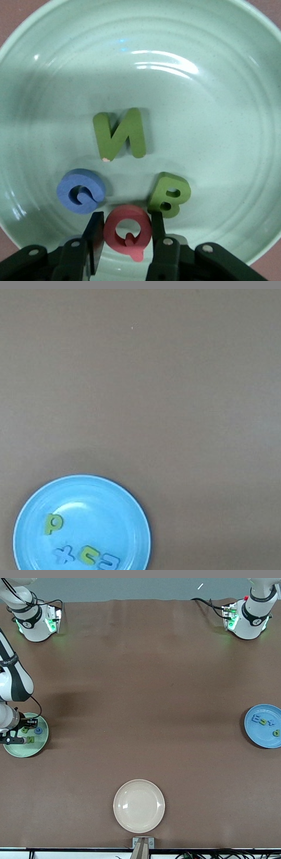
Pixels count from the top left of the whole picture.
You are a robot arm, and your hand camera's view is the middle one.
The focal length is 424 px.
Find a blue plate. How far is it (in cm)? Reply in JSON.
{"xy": [124, 514], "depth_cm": 62.8}
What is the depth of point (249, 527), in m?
0.639
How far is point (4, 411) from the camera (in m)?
0.626
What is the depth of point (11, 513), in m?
0.634
